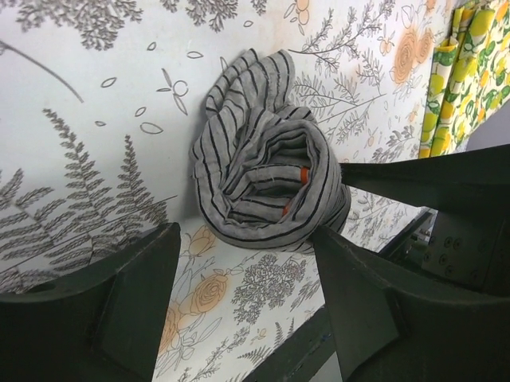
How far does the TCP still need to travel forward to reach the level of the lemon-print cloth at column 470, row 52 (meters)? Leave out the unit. 0.232
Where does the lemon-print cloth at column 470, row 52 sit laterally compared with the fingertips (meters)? 0.226 to the right
